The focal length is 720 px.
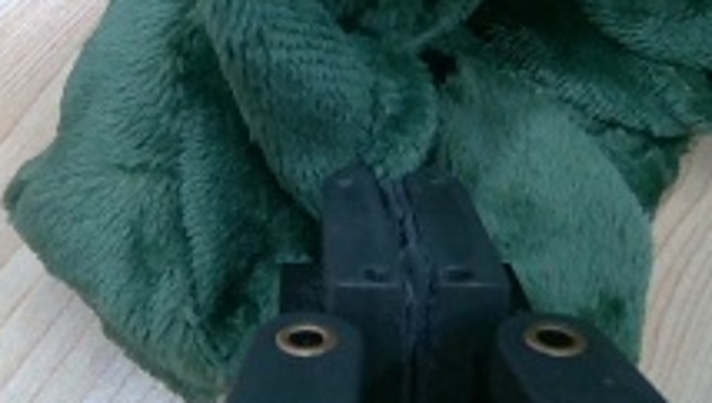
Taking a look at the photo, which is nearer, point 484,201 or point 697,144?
point 484,201

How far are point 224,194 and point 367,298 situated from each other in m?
0.04

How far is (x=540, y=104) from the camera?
0.14 meters

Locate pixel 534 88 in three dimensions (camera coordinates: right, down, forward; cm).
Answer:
(3.6, -2.3, 15.0)

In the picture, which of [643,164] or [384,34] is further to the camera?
[643,164]

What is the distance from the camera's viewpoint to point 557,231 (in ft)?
0.43

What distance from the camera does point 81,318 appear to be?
5.96 inches

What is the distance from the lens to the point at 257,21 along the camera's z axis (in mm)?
85

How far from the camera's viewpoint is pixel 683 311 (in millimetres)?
155

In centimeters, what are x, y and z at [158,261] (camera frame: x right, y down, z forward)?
(-3.2, 1.0, 11.6)

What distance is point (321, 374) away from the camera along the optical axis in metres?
0.07

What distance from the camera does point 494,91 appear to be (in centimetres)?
14.5

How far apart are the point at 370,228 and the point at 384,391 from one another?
0.061 feet

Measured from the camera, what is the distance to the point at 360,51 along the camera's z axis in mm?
95

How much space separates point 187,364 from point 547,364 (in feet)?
0.21

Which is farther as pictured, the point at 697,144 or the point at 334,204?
the point at 697,144

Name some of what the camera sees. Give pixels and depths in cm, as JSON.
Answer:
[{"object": "cloth", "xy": [307, 34], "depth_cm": 8.8}]

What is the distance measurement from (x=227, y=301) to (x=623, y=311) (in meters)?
0.07
